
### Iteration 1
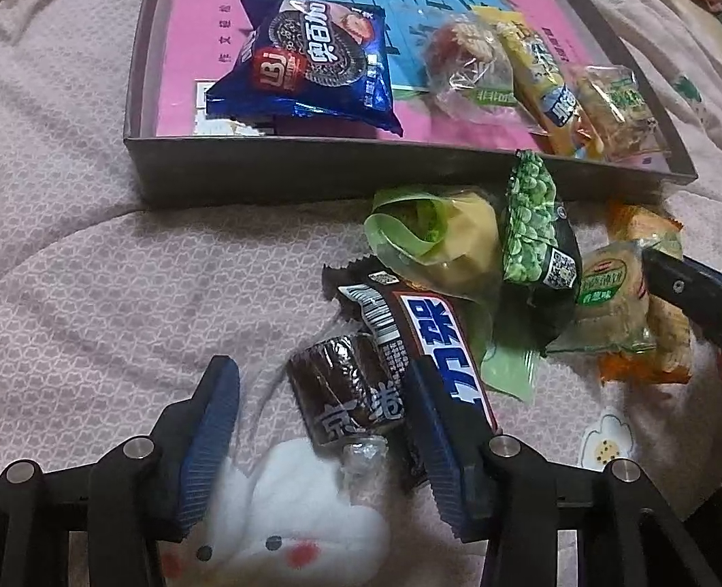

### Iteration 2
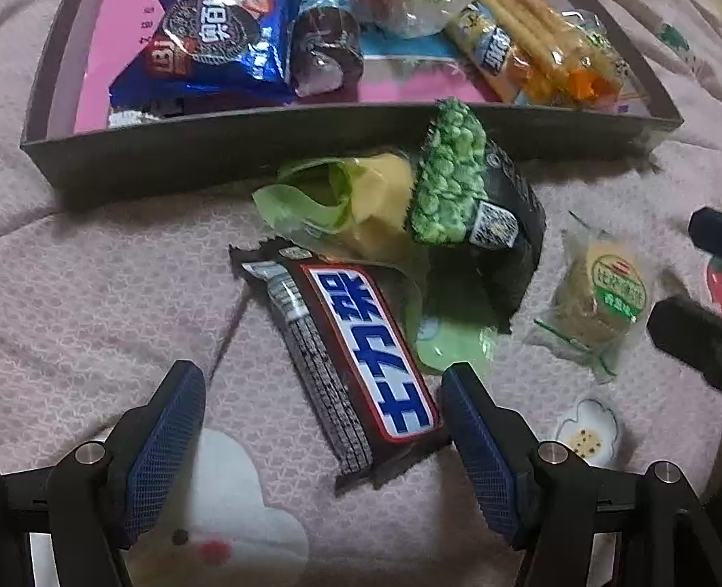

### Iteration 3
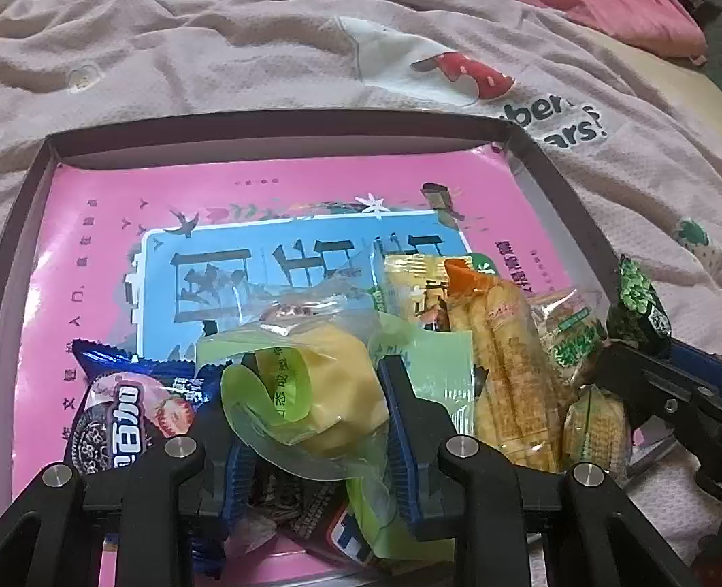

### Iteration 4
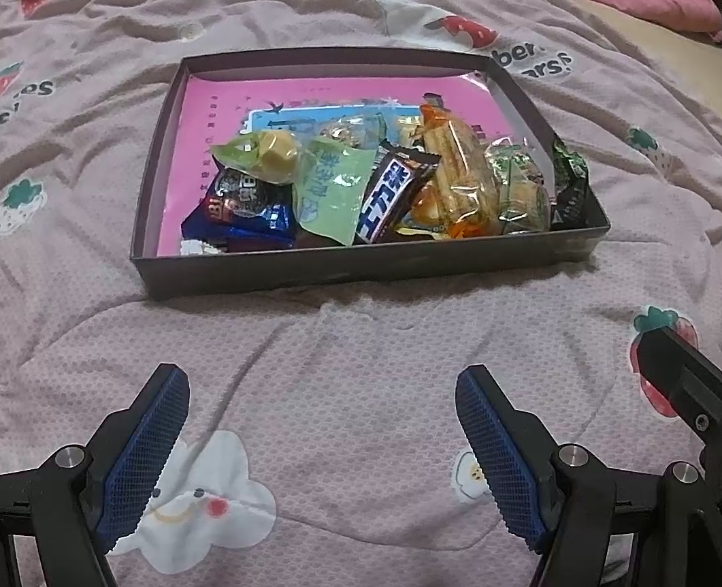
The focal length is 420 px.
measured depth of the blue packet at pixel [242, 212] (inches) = 9.1
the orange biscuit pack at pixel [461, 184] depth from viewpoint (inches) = 9.5
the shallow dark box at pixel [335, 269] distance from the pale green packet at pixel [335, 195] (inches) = 1.7
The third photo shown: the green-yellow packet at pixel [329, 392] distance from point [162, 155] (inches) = 7.3
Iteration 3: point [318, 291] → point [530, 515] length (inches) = 4.3
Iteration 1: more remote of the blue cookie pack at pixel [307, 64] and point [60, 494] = blue cookie pack at pixel [307, 64]
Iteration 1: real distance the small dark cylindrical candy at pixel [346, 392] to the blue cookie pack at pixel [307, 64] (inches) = 4.4
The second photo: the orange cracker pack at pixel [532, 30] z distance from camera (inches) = 5.7
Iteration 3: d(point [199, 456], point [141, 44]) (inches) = 13.5
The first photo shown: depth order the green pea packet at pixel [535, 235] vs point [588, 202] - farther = point [588, 202]
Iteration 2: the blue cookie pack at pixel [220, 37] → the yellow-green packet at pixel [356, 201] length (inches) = 3.2
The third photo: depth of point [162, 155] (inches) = 8.2
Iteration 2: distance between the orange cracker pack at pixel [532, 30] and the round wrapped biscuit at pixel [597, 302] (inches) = 4.6
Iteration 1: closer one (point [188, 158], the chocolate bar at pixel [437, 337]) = point [188, 158]
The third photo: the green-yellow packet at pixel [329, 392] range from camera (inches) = 3.6
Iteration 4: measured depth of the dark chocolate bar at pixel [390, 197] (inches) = 9.3
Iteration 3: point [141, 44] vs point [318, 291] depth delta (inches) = 4.4
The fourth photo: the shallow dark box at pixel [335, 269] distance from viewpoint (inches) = 8.9
